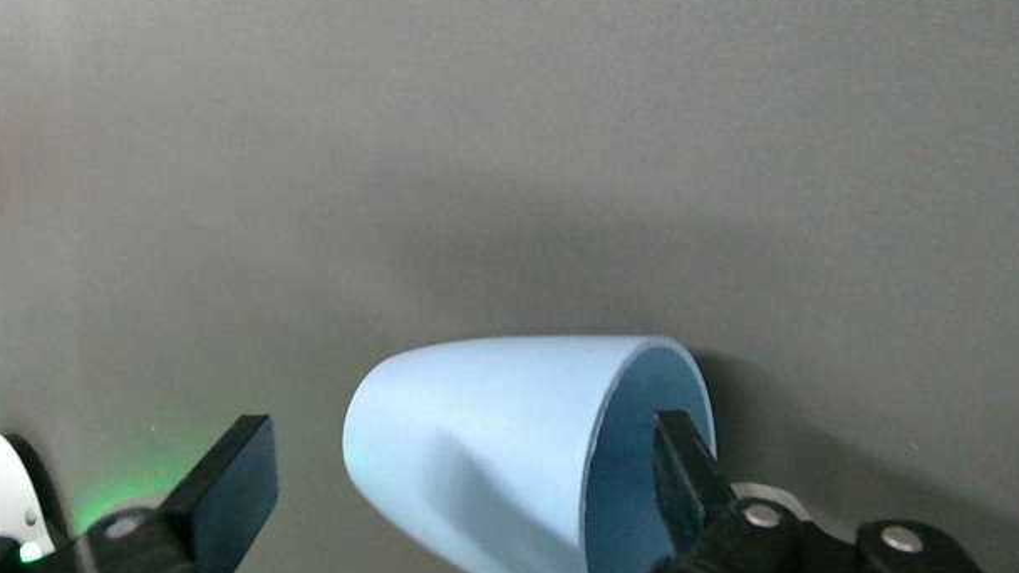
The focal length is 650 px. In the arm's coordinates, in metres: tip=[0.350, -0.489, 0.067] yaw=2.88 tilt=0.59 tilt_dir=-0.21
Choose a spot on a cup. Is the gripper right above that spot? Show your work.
Cup: at (485, 463)
Spot straight below the gripper: (468, 454)
Error right in the image ≈ 0.005 m
Error up in the image ≈ -0.001 m
Image right, in the arm's axes = (cos(yaw), sin(yaw)) = (cos(2.88), sin(2.88)) = (-0.966, 0.259)
Image up, in the arm's axes = (-sin(yaw), cos(yaw)) = (-0.259, -0.966)
Move = error right * image right + error up * image up = 0.005 * (-0.966, 0.259) + (-0.001) * (-0.259, -0.966) = (-0.005, 0.002) m
Target = tip + move = (0.350, -0.489) + (-0.005, 0.002) = (0.345, -0.487) m
Length of the move = sqrt((-0.005)^2 + 0.002^2) = 0.005 m
Lined up (within 0.02 m)? 0.005 < 0.02, so yes
